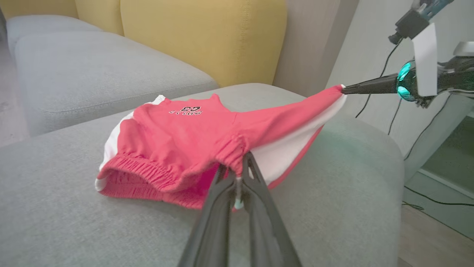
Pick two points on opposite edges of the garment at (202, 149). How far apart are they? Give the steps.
Actual size ≈ 22.1 cm
Edges: (104, 155), (310, 144)
Apparent size = √((310 − 104)² + (155 − 144)²) = 206 px
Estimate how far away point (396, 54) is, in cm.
76.4
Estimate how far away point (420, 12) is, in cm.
21.3
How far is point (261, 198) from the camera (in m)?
0.07
